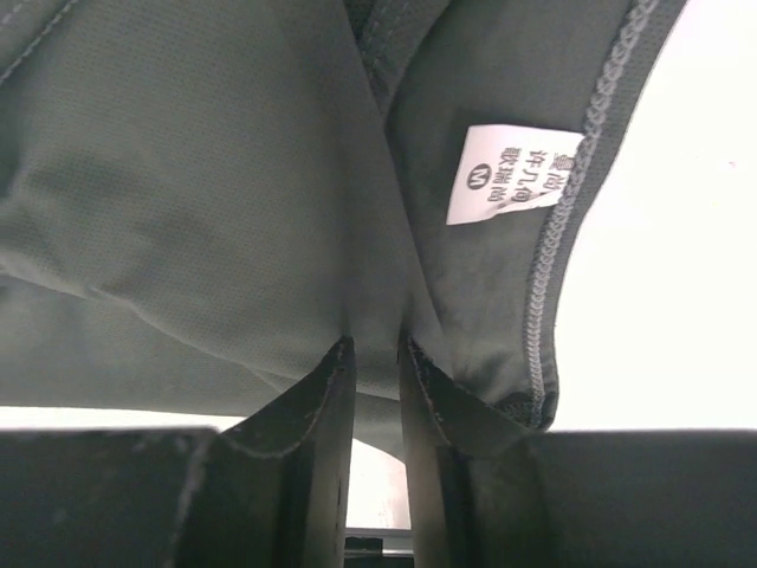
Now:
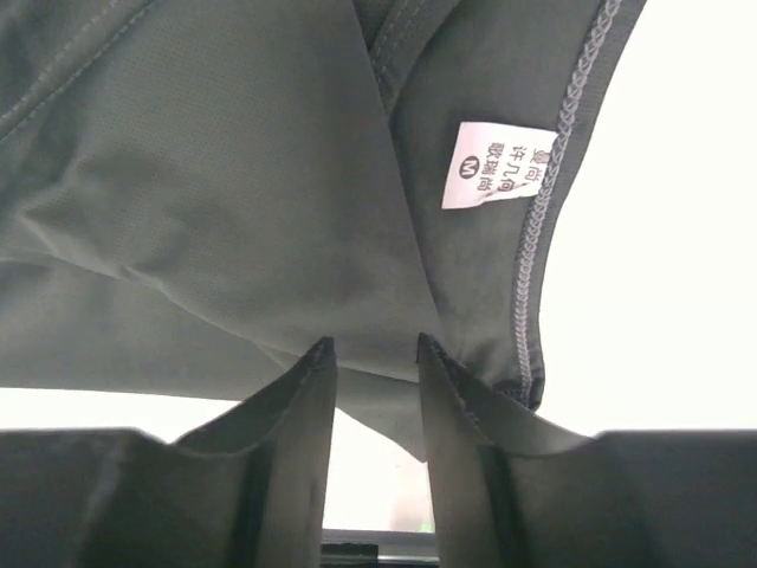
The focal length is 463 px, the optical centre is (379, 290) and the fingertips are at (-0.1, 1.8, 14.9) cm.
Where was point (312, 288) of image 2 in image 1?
[302, 306]
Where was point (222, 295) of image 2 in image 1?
[203, 316]
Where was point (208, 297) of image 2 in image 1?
[187, 318]
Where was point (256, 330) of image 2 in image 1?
[243, 352]
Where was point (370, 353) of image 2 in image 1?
[372, 374]
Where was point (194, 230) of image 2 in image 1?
[165, 246]
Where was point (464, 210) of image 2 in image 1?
[472, 224]
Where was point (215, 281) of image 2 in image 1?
[194, 301]
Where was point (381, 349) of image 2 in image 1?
[379, 368]
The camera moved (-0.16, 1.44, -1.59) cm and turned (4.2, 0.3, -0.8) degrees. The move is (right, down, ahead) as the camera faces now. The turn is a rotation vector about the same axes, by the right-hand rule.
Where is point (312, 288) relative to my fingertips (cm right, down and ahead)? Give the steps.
Same point in image 1: (302, 306)
Lens distortion: small
Without the rotation = (302, 306) rotated by (-4.2, -0.3, 0.8) degrees = (299, 339)
Disparity in y = 339 - 288 = 51 px
Pixels from centre = 339 - 290 = 49 px
Depth = (focal length * move down - pixels from centre * move ahead) / disparity = (463 * 1.44 - 49 * (-1.59)) / 51 = (666.72 - (-77.91)) / 51 = 744.63 / 51 = 14.6 cm
Right of the camera = (x - centre x) * depth / focal length = (312 - 379) * 14.6 / 463 = -2.1 cm
Down from the camera = (y - centre y) * depth / focal length = (288 - 290) * 14.6 / 463 = -0.1 cm
From the fingertips = (right, down, depth) - fingertips = (-2.1, -0.1, 14.6) - (-0.1, 1.8, 14.9) = (-2.0, -1.9, -0.3) cm
Between the fingers? maybe
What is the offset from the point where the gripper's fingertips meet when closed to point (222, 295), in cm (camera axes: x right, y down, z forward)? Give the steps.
Same point in image 1: (203, 316)
Lens distortion: small
Without the rotation = (203, 316) rotated by (-4.2, -0.3, 0.8) degrees = (198, 348)
Disparity in y = 348 - 295 = 53 px
Pixels from centre = 348 - 290 = 58 px
Depth = (focal length * move down - pixels from centre * move ahead) / disparity = (463 * 1.44 - 58 * (-1.59)) / 53 = (666.72 - (-92.22)) / 53 = 758.94 / 53 = 14.3 cm
Right of the camera = (x - centre x) * depth / focal length = (222 - 379) * 14.3 / 463 = -4.8 cm
Down from the camera = (y - centre y) * depth / focal length = (295 - 290) * 14.3 / 463 = 0.2 cm
From the fingertips = (right, down, depth) - fingertips = (-4.8, 0.2, 14.3) - (-0.1, 1.8, 14.9) = (-4.7, -1.6, -0.6) cm
Between the fingers? maybe
